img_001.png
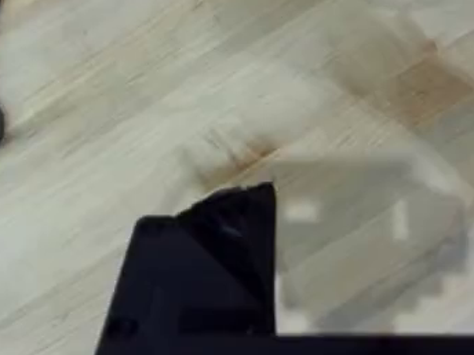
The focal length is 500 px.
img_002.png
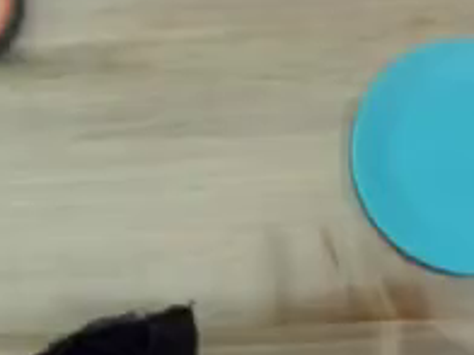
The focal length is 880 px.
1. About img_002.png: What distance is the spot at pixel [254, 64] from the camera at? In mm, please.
434
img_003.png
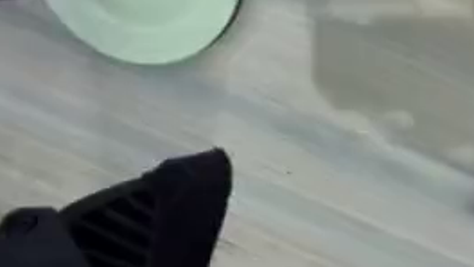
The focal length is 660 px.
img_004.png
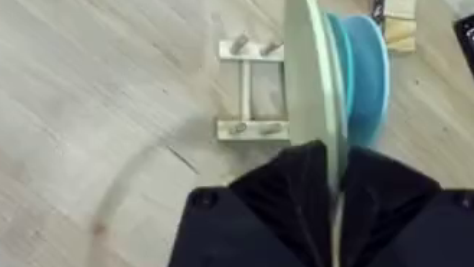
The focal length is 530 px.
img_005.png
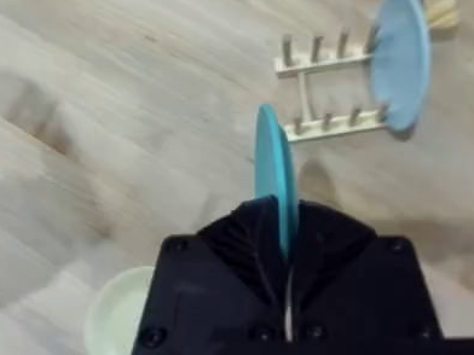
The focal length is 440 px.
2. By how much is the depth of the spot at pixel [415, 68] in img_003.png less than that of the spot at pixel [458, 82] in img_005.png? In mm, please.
62
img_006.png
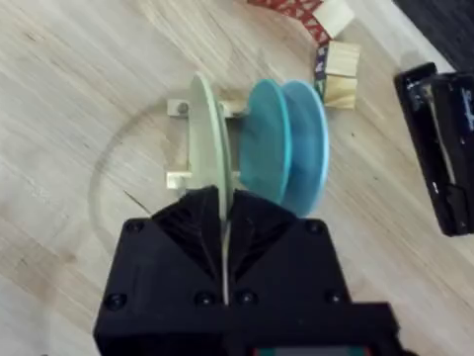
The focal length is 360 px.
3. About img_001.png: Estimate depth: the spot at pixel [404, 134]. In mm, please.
416
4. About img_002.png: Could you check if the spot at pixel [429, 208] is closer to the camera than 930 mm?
yep
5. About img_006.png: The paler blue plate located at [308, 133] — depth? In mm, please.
265
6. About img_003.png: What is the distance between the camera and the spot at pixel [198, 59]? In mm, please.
384
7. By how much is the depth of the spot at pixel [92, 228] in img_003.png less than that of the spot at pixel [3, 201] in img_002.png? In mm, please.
252
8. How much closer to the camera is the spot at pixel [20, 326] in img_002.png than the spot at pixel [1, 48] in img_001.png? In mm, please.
64
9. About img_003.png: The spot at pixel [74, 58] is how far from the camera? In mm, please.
406
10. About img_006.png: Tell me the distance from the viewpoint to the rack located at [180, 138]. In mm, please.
347
